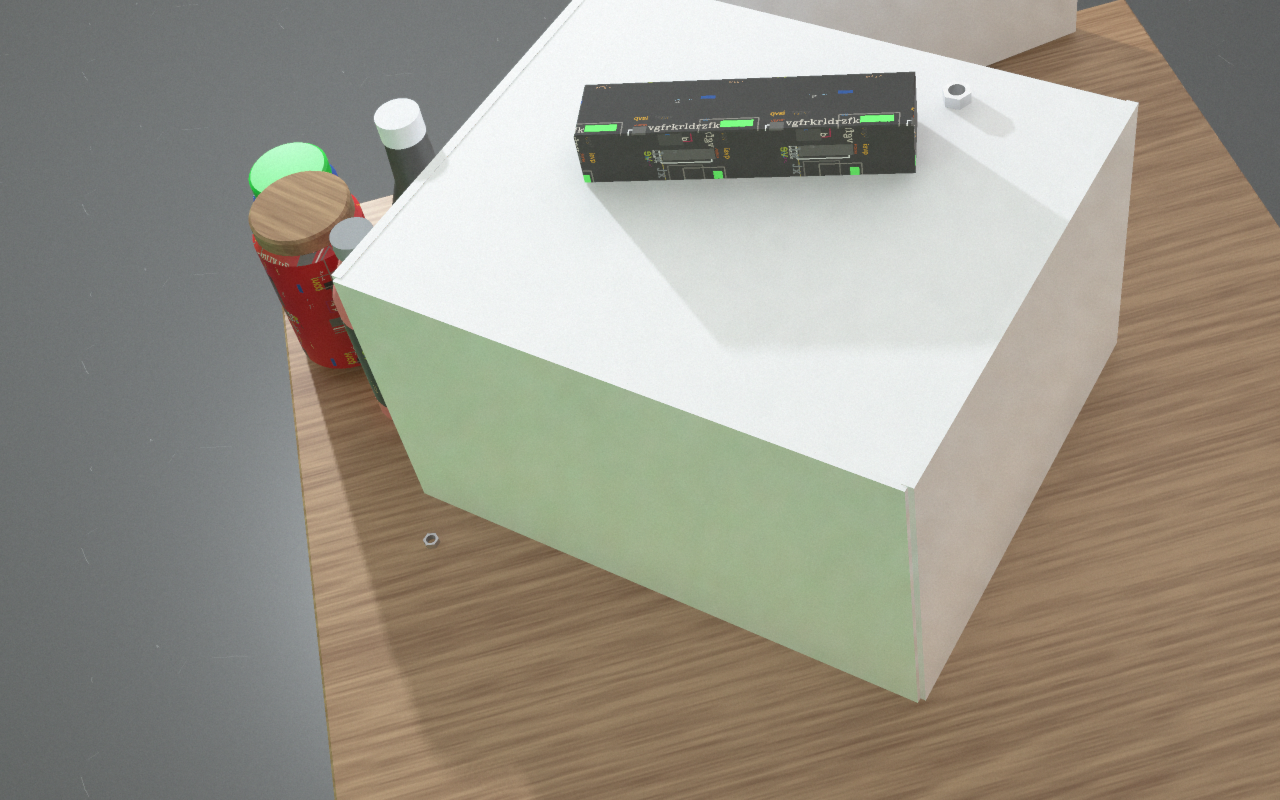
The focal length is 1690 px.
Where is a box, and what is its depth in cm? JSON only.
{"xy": [748, 128], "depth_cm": 99.2}
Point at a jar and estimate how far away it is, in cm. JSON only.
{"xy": [306, 258], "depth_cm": 118.2}
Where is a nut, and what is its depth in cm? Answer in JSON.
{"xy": [959, 91], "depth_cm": 103.7}
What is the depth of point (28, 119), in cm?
264.7
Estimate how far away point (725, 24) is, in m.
1.12
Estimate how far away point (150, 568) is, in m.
2.05
